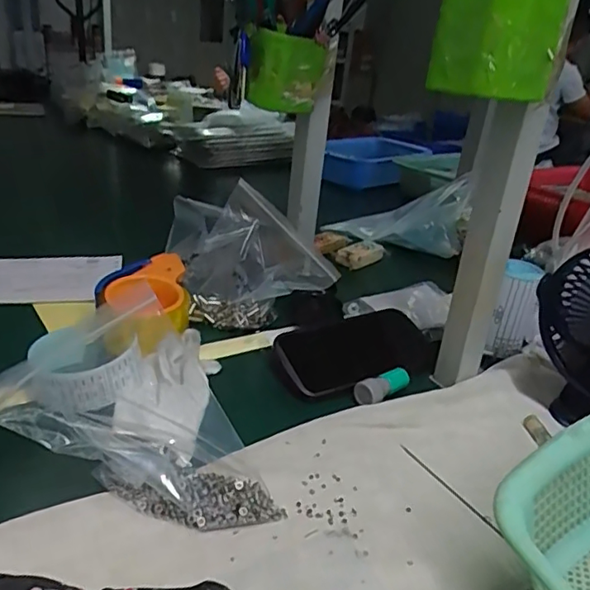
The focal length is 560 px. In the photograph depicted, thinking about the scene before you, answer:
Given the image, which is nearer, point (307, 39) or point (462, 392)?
point (462, 392)

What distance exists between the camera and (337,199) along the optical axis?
1.196 meters

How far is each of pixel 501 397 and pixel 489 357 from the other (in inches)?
2.71

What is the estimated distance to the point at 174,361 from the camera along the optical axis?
0.529 metres

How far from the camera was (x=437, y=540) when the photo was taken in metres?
0.387

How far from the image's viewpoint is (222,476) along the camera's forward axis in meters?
0.412

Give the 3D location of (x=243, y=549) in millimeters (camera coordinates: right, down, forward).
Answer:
(-34, 169, 369)

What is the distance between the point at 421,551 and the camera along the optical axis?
0.378 m

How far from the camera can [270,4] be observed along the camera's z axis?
1.923ft

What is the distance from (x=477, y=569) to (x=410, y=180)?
0.979 m

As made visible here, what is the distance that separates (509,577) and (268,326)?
35.5cm

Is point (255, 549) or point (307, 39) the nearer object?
point (255, 549)

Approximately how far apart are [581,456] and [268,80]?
0.474 meters

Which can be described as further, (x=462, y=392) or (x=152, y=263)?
(x=152, y=263)

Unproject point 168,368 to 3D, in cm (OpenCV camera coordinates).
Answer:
(-11.6, 6.7, 51.0)

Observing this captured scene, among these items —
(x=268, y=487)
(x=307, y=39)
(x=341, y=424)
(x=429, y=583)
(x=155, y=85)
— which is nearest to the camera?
(x=429, y=583)

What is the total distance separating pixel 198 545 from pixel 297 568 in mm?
67

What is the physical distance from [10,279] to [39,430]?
0.363 meters

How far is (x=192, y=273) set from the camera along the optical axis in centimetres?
73.7

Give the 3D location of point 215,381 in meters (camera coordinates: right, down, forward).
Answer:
(-0.079, 0.085, 0.549)

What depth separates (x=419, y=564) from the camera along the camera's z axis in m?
0.369

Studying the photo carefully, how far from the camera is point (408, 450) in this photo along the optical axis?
470 mm

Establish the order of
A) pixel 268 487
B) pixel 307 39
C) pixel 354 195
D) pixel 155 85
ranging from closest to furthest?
pixel 268 487 → pixel 307 39 → pixel 354 195 → pixel 155 85
